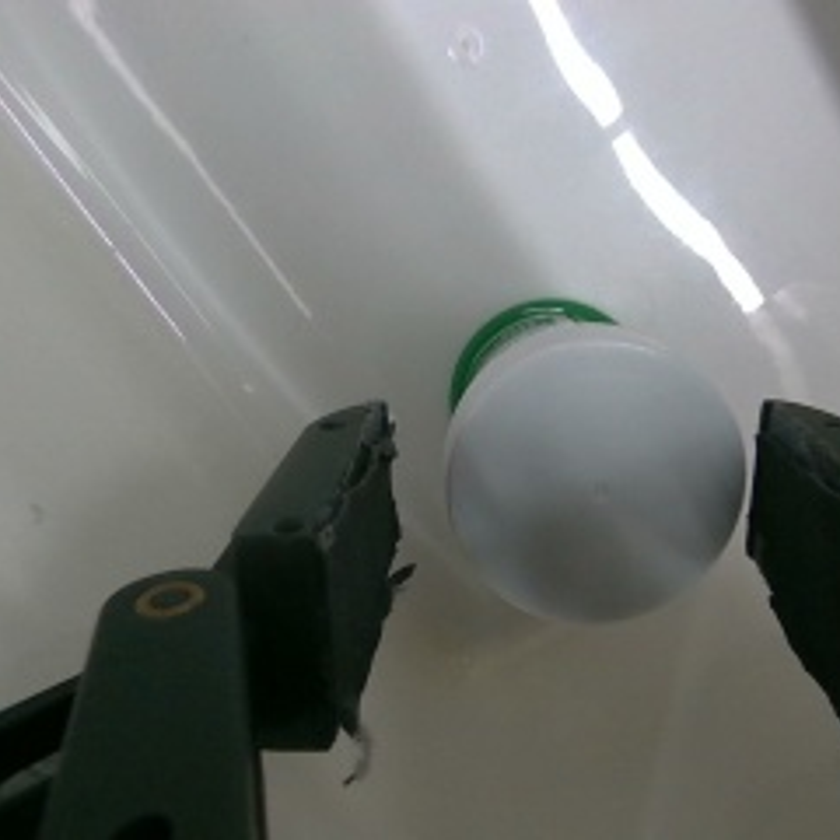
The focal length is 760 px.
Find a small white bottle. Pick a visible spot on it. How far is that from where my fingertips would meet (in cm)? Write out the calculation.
Where the fingertips would meet: pixel (572, 478), depth ≈ 11.2 cm
Small white bottle: pixel (596, 474), depth ≈ 8.7 cm
Ahead = object depth − fingertip depth = 8.7 − 11.2 = -2.5 cm
Right of the fingertips ≈ 0.1 cm
Down from the fingertips ≈ -0.2 cm
Total distance = √(ahead² + right² + down²) = √((-2.5)² + 0.1² + (-0.2)²) = 2.5 cm
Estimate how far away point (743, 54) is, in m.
0.141
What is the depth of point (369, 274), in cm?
14.7
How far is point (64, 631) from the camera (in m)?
0.163
